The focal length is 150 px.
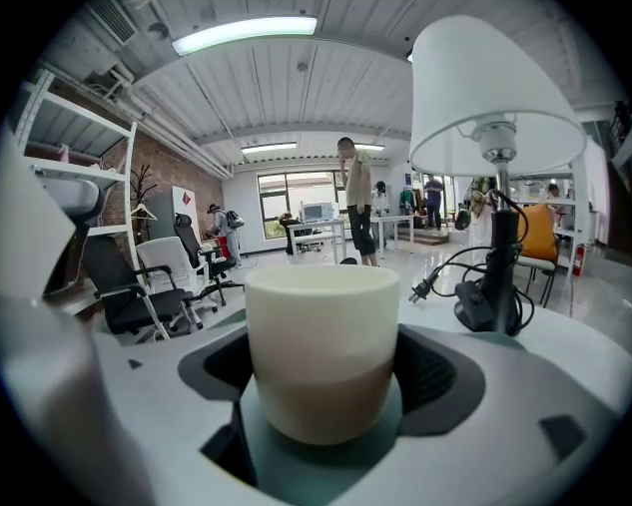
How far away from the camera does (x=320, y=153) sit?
13.493 ft

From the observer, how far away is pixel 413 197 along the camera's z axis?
4693 mm

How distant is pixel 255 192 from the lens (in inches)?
173.80

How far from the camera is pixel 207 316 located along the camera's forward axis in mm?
1351

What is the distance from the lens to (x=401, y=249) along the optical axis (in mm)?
3219

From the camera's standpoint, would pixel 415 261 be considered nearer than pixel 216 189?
Yes

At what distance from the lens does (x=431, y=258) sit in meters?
2.285

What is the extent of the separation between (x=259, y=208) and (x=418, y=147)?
16.445ft

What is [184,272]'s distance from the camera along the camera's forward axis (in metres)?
1.098

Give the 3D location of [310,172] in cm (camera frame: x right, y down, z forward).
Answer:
(-20.8, -269.9, 465.4)

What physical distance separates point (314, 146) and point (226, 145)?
2.277m

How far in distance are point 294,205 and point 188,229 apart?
3.519 m

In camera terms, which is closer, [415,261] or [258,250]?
[415,261]

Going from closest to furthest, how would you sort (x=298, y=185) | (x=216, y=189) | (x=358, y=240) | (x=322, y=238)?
(x=358, y=240) < (x=322, y=238) < (x=216, y=189) < (x=298, y=185)

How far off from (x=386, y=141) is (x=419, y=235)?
2.739m

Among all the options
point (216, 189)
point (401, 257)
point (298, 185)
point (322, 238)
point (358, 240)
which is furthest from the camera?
point (298, 185)

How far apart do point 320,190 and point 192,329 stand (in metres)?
4.892

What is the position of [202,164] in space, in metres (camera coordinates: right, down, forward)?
(-2.747, -2.122, 2.810)

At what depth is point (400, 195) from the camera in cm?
497.8

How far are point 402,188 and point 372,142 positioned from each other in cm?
242.4

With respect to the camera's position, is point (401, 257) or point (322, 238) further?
point (401, 257)

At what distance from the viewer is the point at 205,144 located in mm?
2293

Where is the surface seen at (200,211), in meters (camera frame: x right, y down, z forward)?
(-2.664, -0.954, 2.914)
